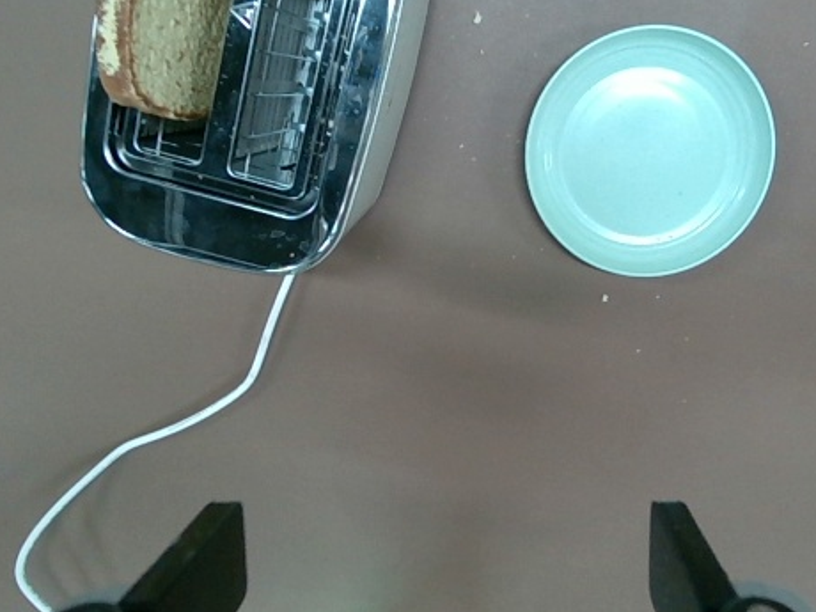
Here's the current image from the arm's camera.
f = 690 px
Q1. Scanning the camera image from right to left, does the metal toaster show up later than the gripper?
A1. Yes.

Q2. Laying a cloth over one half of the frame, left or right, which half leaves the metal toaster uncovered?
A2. Right.

